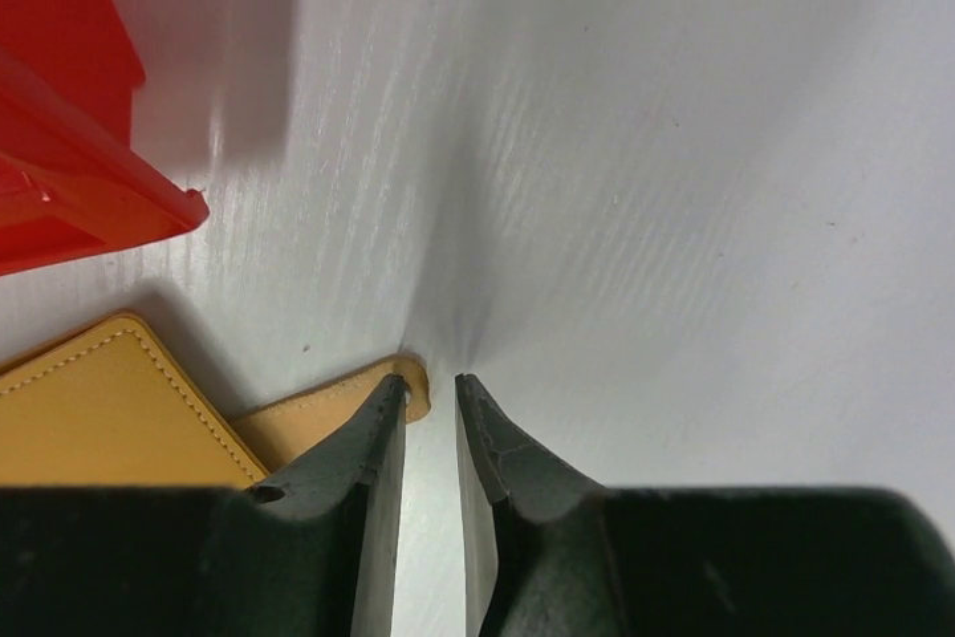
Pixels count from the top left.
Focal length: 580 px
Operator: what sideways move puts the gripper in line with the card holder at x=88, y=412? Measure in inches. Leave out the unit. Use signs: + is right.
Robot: -3.4
